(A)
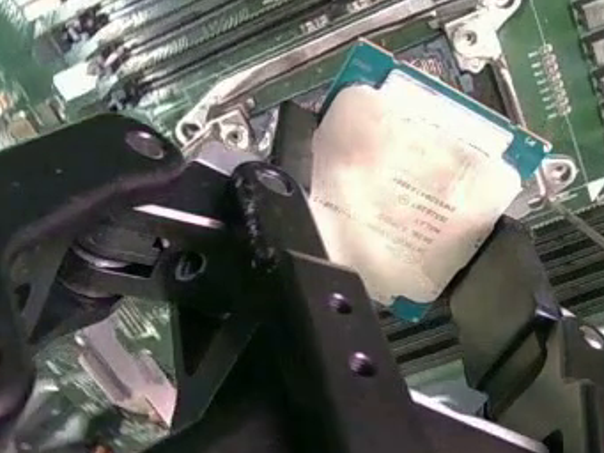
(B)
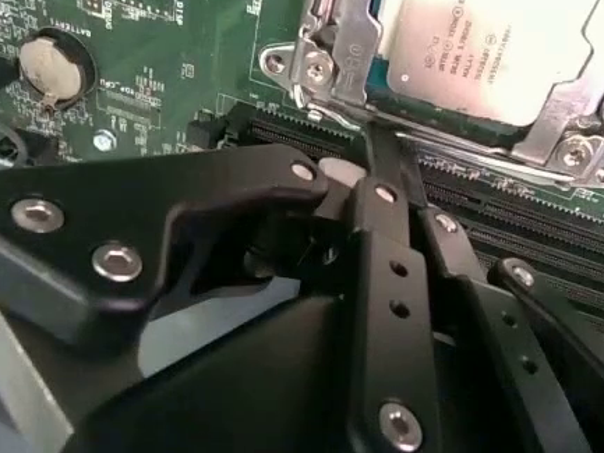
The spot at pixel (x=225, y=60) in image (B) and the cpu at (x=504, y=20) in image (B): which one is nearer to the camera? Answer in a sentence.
Of the spot at pixel (x=225, y=60) in image (B) and the cpu at (x=504, y=20) in image (B), the lower depth value goes to the cpu at (x=504, y=20) in image (B).
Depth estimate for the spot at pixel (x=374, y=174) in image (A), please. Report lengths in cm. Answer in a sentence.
The scene depth at the spot at pixel (x=374, y=174) in image (A) is 14 centimetres.
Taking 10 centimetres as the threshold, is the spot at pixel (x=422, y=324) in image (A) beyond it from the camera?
Yep.
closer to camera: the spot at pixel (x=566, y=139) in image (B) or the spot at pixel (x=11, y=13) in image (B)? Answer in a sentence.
In the comparison between the spot at pixel (x=566, y=139) in image (B) and the spot at pixel (x=11, y=13) in image (B), the closer to the camera is the spot at pixel (x=566, y=139) in image (B).
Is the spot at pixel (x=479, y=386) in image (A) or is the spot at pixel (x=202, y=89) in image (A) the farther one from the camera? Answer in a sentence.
Comparing the spot at pixel (x=202, y=89) in image (A) and the spot at pixel (x=479, y=386) in image (A), the more distant object is the spot at pixel (x=202, y=89) in image (A).
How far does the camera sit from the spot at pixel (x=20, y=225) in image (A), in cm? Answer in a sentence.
Judging by eye, the spot at pixel (x=20, y=225) in image (A) is 8 centimetres from the camera.
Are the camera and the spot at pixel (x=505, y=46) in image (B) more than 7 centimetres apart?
Yep.
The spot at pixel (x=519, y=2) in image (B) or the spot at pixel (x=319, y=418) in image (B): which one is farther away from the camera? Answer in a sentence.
Measured from the camera, the farther of the spot at pixel (x=519, y=2) in image (B) and the spot at pixel (x=319, y=418) in image (B) is the spot at pixel (x=519, y=2) in image (B).
